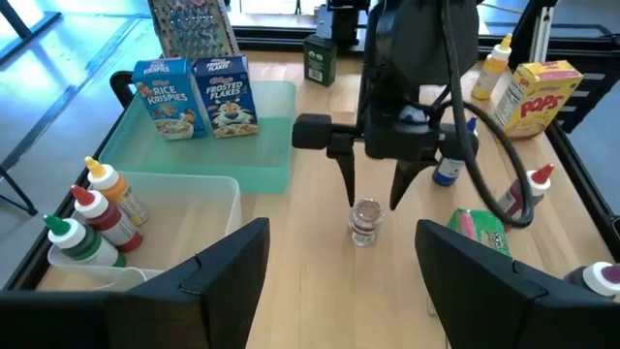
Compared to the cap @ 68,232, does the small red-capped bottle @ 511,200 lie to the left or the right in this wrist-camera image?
right
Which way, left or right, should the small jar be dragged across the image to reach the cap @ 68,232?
left
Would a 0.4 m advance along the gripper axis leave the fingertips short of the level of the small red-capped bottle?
no
